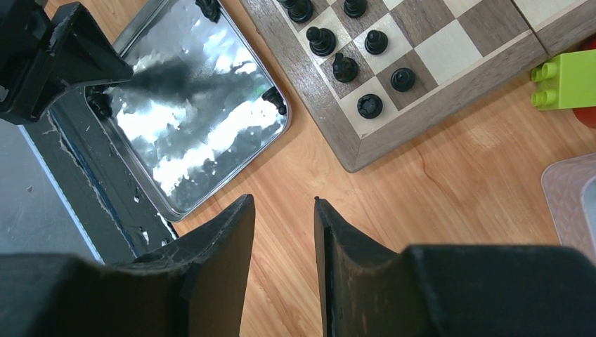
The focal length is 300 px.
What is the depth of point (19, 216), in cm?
41.8
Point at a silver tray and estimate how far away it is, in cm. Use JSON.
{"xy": [193, 124], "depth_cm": 29.6}
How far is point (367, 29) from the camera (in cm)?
21.2
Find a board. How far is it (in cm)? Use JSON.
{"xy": [464, 41], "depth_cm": 19.2}
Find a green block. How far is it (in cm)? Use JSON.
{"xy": [564, 76], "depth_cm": 17.3}
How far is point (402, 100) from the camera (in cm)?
21.0
